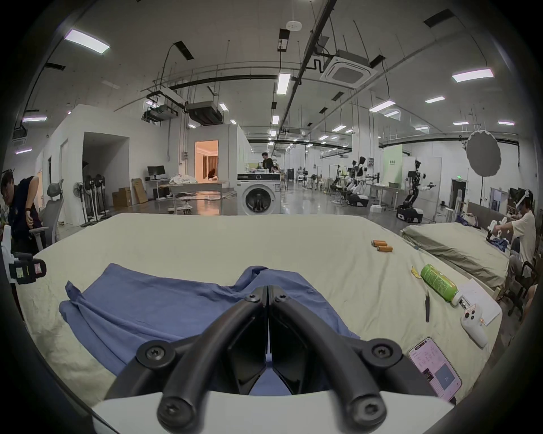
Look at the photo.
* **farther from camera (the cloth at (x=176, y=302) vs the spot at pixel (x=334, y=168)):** The spot at pixel (x=334, y=168)
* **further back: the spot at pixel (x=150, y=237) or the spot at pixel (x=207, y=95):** The spot at pixel (x=207, y=95)
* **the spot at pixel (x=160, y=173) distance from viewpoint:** 509 cm
